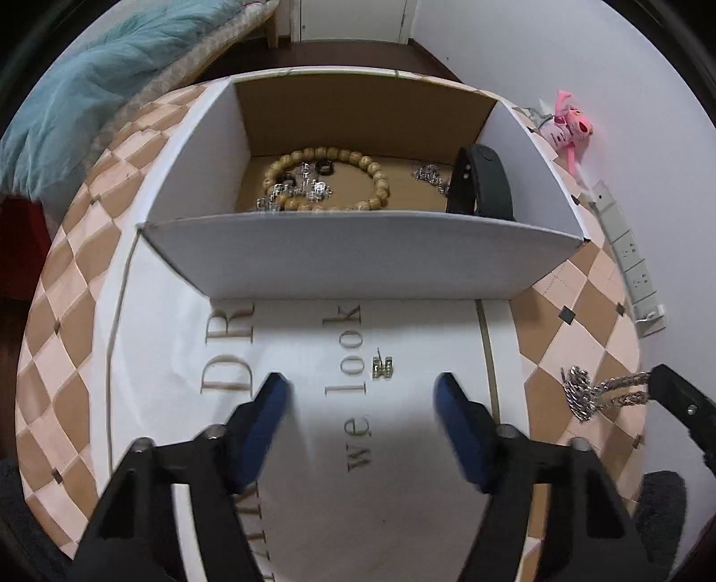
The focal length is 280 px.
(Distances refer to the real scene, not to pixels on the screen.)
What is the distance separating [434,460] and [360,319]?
81 mm

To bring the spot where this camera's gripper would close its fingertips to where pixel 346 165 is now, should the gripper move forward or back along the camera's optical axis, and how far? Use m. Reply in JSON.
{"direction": "forward", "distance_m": 0.046}

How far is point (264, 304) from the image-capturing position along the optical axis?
13.7 centimetres

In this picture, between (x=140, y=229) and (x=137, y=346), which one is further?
(x=137, y=346)

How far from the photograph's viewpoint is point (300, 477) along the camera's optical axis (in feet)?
0.354

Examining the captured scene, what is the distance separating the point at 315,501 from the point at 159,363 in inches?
4.25

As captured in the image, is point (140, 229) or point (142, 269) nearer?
point (140, 229)

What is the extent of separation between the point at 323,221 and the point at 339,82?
0.119 m

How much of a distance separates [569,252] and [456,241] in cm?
6.0

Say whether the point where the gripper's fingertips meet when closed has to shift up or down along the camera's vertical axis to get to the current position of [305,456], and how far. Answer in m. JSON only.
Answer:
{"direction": "down", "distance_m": 0.035}

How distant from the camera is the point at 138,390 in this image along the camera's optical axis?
0.110m

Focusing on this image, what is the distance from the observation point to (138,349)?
118 mm

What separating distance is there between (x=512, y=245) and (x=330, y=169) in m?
0.133

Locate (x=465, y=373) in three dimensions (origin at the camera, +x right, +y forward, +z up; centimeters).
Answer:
(5.5, 13.3, -3.6)

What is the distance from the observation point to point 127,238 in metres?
0.143

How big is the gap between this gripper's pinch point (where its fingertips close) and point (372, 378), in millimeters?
6

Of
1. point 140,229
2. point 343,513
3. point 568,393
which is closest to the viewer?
point 140,229

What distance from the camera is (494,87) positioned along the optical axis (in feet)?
2.709

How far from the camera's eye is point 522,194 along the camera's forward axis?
0.127 metres

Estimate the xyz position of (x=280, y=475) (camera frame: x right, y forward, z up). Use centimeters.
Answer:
(-3.7, 10.7, -8.0)

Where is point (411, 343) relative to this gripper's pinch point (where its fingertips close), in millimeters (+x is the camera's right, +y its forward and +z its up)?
(26, 6, 15)

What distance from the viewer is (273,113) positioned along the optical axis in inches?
5.57

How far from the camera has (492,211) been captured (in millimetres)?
113

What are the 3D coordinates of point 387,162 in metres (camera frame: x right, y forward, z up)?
(0.020, 0.181, 0.103)

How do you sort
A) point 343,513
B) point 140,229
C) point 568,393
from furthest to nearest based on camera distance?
point 568,393 → point 343,513 → point 140,229

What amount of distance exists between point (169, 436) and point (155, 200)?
0.371ft
